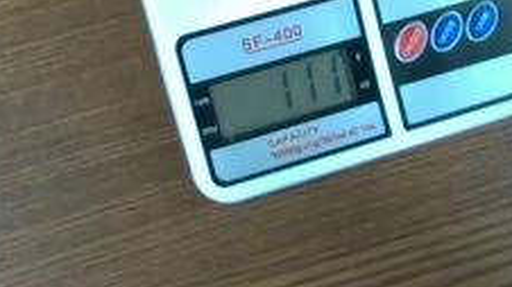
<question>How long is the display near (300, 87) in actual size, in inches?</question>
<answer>close to 2.0 in</answer>
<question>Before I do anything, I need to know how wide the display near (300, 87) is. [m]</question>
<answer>Maybe 0.020 m.</answer>
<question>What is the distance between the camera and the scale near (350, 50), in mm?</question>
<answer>I'd estimate 265 mm.</answer>
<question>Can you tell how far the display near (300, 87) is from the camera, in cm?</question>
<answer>Roughly 26.3 cm.</answer>
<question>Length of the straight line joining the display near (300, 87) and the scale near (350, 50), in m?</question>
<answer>It comes to 0.022 m.</answer>
